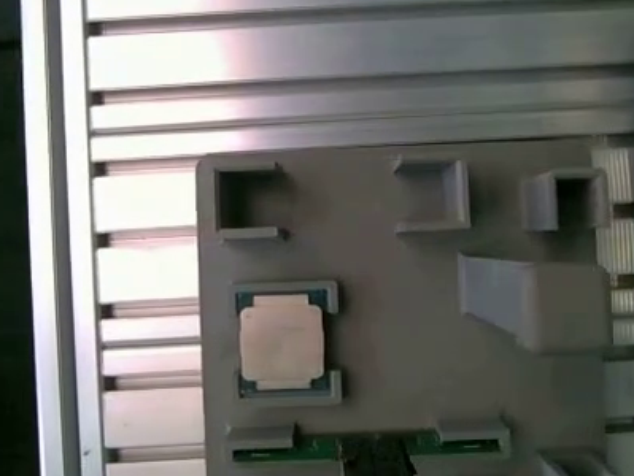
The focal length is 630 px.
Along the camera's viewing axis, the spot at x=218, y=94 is 13.9 inches out.
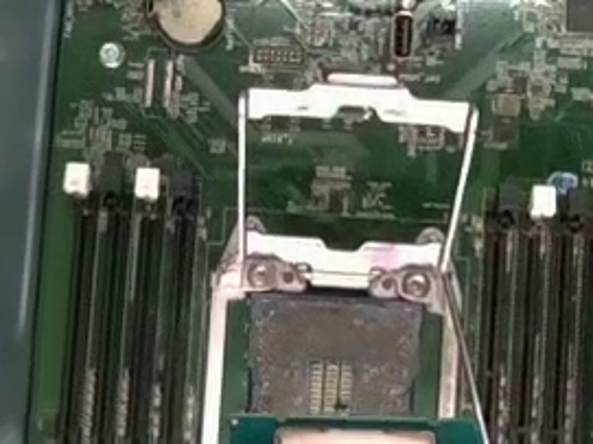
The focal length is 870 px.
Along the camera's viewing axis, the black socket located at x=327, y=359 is 10.3 inches out.
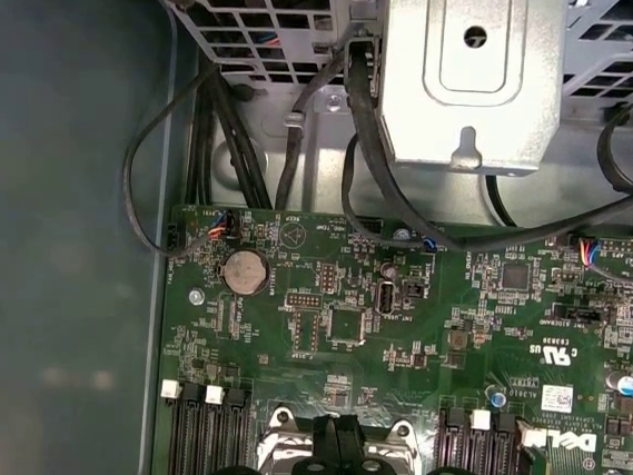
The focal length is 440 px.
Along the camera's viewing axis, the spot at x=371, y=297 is 8.0 inches out.
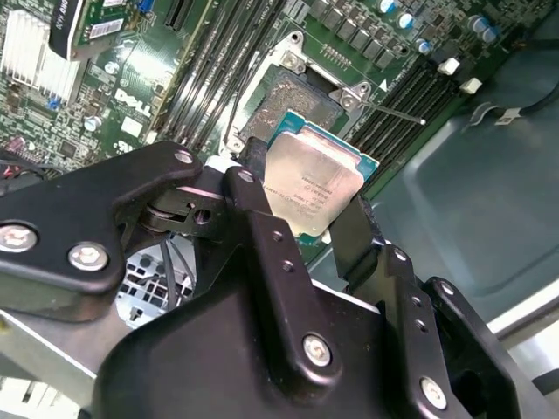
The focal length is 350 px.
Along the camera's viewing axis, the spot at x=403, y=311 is 3.4 inches out.
